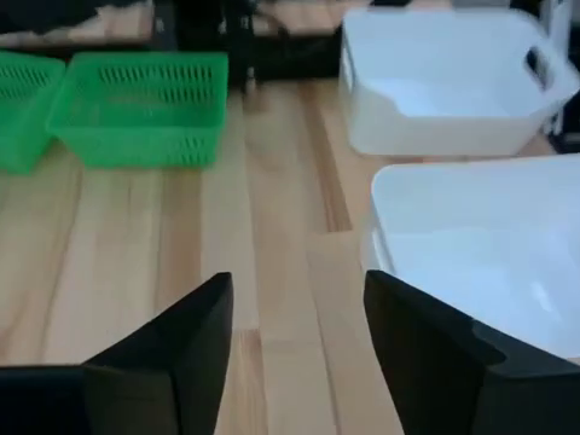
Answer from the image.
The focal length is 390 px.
(1) To line the hand up with the angled green basket @ (139, 109), how far left or right, and how far up or down?
1: 151mm to the right; 24mm up
2: 151mm to the left; 24mm up
3: 151mm to the right; 24mm down
4: 151mm to the left; 24mm down
Solution: 2
(2) From where this photo was taken, how far away is the angled green basket @ (139, 109)?
1: 444mm
2: 762mm
Solution: 1
